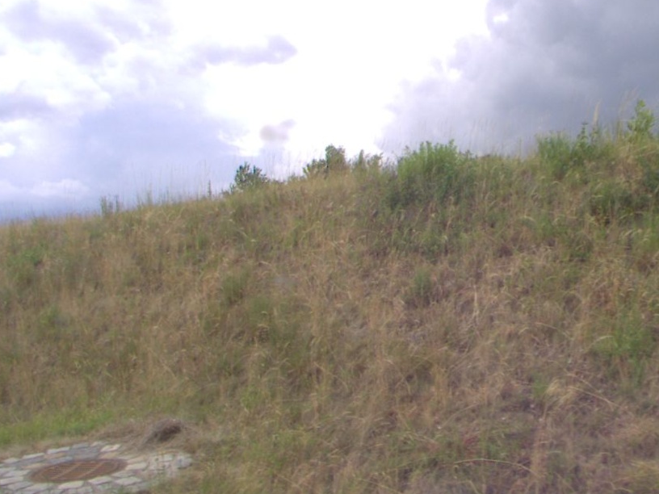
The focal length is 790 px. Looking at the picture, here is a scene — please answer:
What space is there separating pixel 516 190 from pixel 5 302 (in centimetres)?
993

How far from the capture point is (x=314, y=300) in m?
10.1

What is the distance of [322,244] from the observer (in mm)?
11743

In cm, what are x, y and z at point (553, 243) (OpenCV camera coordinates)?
(259, -5, 894)

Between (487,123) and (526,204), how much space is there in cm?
134

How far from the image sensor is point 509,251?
30.5 ft

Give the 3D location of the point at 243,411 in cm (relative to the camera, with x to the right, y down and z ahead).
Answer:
(-86, 165, 843)

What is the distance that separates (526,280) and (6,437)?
5.70 m

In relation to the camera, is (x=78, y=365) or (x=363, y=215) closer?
(x=78, y=365)

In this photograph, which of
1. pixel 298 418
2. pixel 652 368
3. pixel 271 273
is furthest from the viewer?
pixel 271 273

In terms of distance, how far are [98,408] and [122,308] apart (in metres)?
3.07

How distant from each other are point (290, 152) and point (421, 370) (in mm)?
7367

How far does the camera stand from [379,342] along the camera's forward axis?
8.41m

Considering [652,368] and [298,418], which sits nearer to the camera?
[652,368]

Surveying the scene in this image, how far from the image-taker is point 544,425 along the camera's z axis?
645 cm

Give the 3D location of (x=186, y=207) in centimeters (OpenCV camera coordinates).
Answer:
(-259, -69, 1569)

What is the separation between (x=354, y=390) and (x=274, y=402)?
86cm

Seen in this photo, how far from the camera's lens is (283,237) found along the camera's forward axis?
12483 millimetres

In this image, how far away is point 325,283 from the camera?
10496mm

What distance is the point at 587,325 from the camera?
284 inches

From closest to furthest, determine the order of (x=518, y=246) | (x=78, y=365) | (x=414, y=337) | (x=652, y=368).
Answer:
(x=652, y=368), (x=414, y=337), (x=518, y=246), (x=78, y=365)

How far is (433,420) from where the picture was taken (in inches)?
281

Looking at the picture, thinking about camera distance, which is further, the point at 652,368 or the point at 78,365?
the point at 78,365
